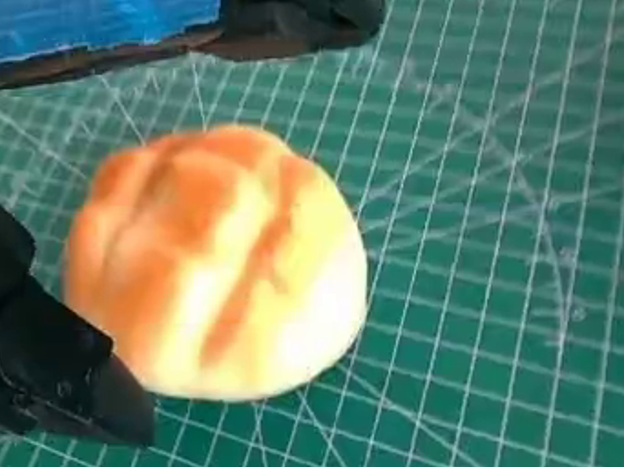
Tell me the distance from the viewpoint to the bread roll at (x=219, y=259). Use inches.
6.6
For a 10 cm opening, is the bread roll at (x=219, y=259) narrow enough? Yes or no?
yes
